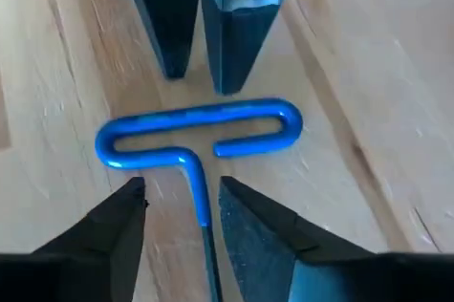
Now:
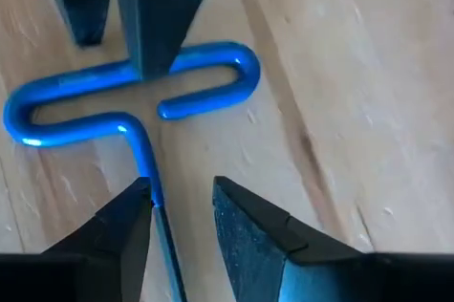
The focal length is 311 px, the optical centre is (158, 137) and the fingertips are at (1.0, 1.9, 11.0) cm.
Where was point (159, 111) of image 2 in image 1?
[214, 149]
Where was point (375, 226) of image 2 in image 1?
[437, 229]
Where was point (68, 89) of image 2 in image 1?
[144, 126]
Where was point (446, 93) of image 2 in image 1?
out of view
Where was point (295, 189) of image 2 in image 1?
[353, 194]
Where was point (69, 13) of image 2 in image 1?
[162, 53]
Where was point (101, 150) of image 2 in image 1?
[168, 177]
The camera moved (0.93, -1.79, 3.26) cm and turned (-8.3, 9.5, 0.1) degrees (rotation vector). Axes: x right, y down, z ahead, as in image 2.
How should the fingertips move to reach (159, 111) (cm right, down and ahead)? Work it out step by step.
In image 1: (214, 149)
Lens distortion: small
Corrected for the turn = (214, 149) rotated by (8.3, -9.5, -0.1) degrees = (162, 104)
Parallax in y = 104 - 111 = -7 px, too small to triangulate
Depth ≈ 12.8 cm
Right of the camera = (x - centre x) * depth / focal length = (159 - 158) * 12.8 / 311 = 0.0 cm
Down from the camera = (y - centre y) * depth / focal length = (111 - 137) * 12.8 / 311 = -1.1 cm
Offset = (right, down, depth) - fingertips = (0.0, -1.1, 12.8) - (1.0, 1.9, 11.0) = (-1.0, -3.0, 1.8) cm
Between the fingers? no
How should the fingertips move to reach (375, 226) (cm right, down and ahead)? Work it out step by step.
In image 1: (437, 229)
Lens distortion: small
Corrected for the turn = (437, 229) rotated by (8.3, -9.5, -0.1) degrees = (349, 174)
Parallax in y = 174 - 226 = -52 px
Pixels from centre = 174 - 137 = 37 px
Depth = (focal length * move down - pixels from centre * move ahead) / parallax = (311 * (-1.79) - 37 * 3.26) / (-52) = (-556.69 - 120.62) / (-52) = -677.31 / (-52) = 13.0 cm
Right of the camera ≈ 9.2 cm
Down from the camera ≈ 3.8 cm
Offset = (right, down, depth) - fingertips = (9.2, 3.8, 13.0) - (1.0, 1.9, 11.0) = (8.2, 1.9, 2.0) cm
Between the fingers? no
